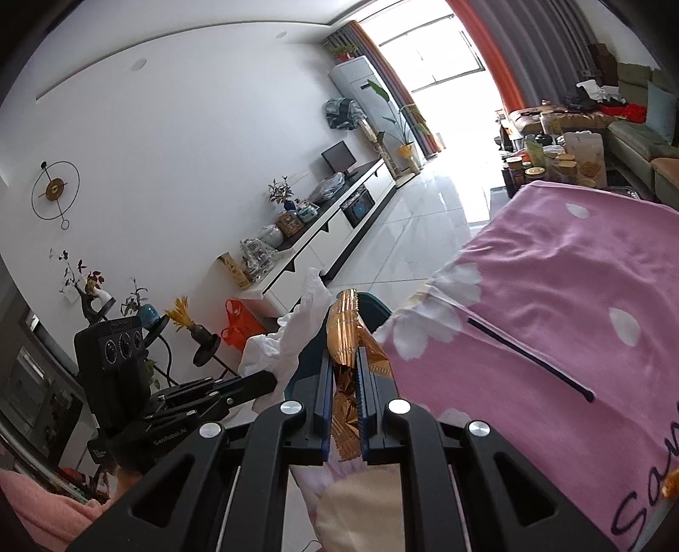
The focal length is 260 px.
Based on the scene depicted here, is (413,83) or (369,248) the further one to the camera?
(413,83)

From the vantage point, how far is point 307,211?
1979mm

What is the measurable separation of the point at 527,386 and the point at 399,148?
10.743 feet

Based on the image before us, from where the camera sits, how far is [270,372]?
0.186 meters

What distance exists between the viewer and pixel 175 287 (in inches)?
56.99

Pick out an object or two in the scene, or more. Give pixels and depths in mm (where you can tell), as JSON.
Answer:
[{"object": "tissue", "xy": [293, 336], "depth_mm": 185}, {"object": "round wall clock", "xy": [55, 189]}, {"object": "foil wrapper", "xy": [346, 323], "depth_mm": 127}]

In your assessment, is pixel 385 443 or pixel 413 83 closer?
pixel 385 443

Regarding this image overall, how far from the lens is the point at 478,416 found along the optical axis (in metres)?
0.134

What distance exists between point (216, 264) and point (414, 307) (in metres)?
1.719

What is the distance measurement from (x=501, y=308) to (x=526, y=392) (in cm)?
7.6

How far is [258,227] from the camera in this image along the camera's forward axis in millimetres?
1908

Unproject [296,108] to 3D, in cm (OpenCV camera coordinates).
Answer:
(-46.0, -192.0, 218.5)

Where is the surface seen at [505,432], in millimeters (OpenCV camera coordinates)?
(98, 83, 116)

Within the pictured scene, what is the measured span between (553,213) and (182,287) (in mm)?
1807

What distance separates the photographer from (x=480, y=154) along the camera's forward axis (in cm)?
239.4

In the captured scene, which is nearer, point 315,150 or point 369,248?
point 369,248

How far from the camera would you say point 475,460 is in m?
0.053

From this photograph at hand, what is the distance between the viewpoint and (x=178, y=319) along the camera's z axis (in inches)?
51.88
